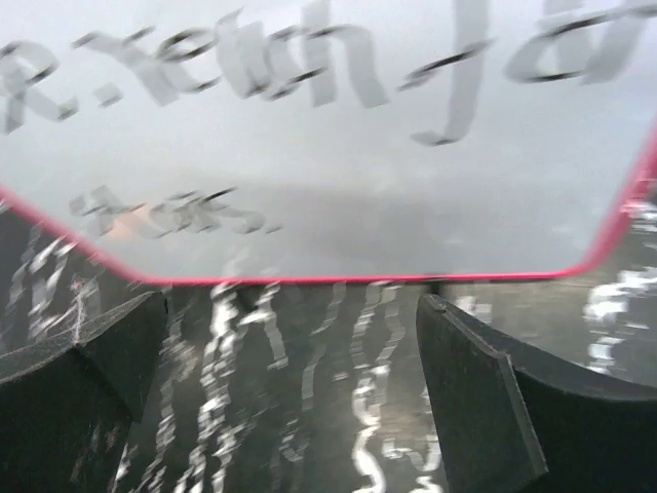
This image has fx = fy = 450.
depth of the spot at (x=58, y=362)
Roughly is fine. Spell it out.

Eighty-four millimetres.

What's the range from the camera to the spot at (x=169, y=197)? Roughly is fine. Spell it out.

Two hundred fifty-three millimetres.

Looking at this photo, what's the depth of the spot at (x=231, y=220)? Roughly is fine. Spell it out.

Two hundred sixty-nine millimetres.

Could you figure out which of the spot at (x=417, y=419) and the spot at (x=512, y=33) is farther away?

The spot at (x=417, y=419).

